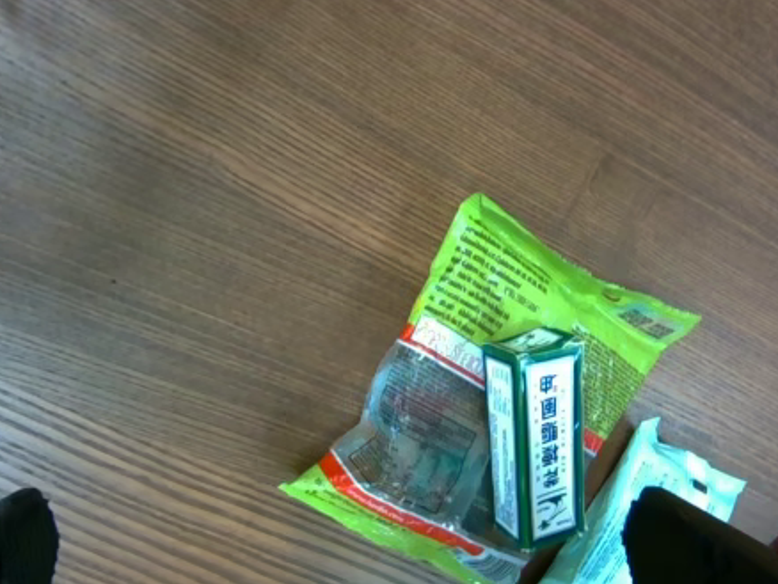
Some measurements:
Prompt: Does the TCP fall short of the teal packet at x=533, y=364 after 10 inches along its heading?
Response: Nope.

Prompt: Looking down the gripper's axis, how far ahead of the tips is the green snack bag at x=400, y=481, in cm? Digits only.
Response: 12.4

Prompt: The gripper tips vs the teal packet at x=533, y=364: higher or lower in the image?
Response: Lower.

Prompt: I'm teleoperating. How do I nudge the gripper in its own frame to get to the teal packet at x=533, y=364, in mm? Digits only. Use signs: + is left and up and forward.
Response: [-79, -50, 133]

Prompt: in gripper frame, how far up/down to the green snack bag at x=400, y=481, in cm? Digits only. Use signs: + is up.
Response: -10.5

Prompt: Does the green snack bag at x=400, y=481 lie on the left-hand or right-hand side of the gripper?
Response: right

